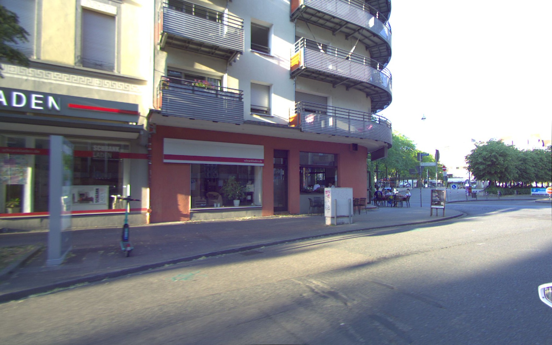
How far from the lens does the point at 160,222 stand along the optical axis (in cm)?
1072

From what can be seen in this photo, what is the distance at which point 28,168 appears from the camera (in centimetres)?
932

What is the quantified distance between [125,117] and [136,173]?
7.47 ft

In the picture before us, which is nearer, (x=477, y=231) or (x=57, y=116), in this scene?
(x=477, y=231)

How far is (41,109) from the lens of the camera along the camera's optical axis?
8.27m

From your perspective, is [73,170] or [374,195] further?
[374,195]

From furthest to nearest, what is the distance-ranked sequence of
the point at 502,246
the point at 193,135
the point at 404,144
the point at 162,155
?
the point at 404,144
the point at 193,135
the point at 162,155
the point at 502,246

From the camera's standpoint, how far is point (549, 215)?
13005mm

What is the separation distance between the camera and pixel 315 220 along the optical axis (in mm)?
11402

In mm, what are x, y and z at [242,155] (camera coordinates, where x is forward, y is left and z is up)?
(12744, 1621, 839)

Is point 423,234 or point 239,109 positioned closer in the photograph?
point 423,234

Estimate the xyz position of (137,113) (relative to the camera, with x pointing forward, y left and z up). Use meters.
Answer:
(10.06, 5.01, 2.07)

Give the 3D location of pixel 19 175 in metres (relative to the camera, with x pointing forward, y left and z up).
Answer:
(9.04, 8.27, -0.04)

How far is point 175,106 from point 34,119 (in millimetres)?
3956

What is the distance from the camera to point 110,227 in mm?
9399

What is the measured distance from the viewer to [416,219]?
11.9 meters

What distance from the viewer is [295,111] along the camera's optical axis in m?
13.4

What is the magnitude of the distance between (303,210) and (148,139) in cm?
790

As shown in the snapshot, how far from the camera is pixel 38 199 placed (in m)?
13.2

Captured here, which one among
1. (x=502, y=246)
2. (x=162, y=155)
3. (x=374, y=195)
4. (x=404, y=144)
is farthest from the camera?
(x=404, y=144)

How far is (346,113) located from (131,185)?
33.5 feet

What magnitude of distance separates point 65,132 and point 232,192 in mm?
6468

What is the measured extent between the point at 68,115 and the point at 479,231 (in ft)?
47.0
